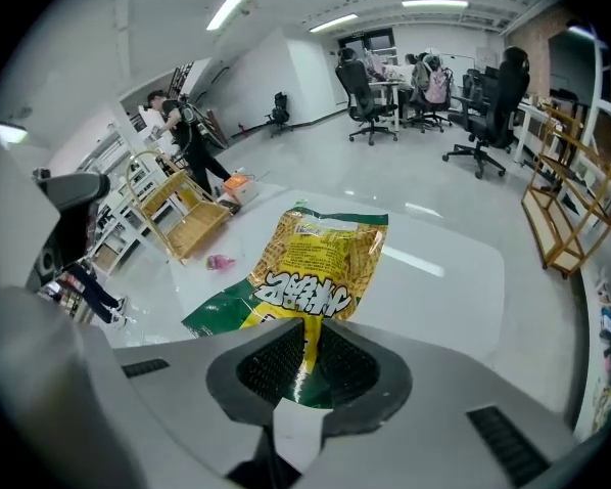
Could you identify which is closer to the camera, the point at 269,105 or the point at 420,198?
the point at 420,198

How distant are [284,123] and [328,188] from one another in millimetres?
3941

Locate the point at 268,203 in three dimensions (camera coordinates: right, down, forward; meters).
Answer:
(-0.129, -0.142, 0.516)

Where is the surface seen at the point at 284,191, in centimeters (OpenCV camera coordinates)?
(-7.5, -18.7, 53.0)

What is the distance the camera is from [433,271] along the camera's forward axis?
0.222 metres

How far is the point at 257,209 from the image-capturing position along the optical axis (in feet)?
1.672

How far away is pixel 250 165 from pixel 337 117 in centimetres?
302.6

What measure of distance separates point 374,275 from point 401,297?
0.059 metres

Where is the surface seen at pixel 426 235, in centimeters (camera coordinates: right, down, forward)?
(25.0, -1.8, 26.7)

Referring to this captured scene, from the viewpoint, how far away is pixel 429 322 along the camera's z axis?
0.181 m

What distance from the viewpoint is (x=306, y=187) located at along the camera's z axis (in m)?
1.407

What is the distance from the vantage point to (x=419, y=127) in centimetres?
179.6

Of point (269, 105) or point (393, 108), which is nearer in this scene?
point (393, 108)

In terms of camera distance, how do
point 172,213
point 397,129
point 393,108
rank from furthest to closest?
point 172,213, point 397,129, point 393,108

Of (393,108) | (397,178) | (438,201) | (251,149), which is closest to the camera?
(438,201)

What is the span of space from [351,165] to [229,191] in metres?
1.322

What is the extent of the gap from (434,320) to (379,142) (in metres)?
2.195

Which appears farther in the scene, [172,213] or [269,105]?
[269,105]

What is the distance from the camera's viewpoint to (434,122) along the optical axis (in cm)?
173.1

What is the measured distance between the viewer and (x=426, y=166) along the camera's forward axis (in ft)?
3.633

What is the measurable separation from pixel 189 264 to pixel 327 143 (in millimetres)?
2404

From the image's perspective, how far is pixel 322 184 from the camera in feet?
4.462

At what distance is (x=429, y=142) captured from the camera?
1.389 m
